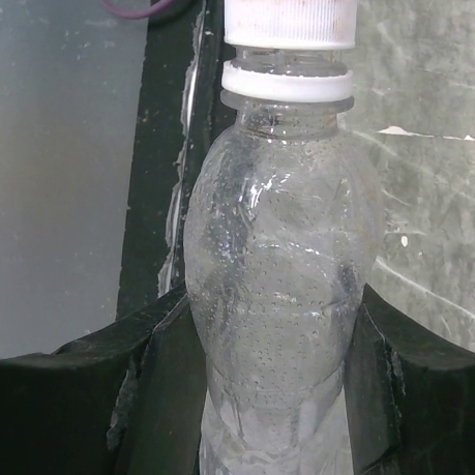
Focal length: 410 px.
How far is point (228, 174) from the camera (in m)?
0.094
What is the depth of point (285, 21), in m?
0.080
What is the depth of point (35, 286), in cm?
40.9
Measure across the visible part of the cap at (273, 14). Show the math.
Real span ≈ 2.8 cm
Opposite edges: (225, 13), (355, 18)
Apparent span = √((355 − 225)² + (18 − 13)²) = 130 px
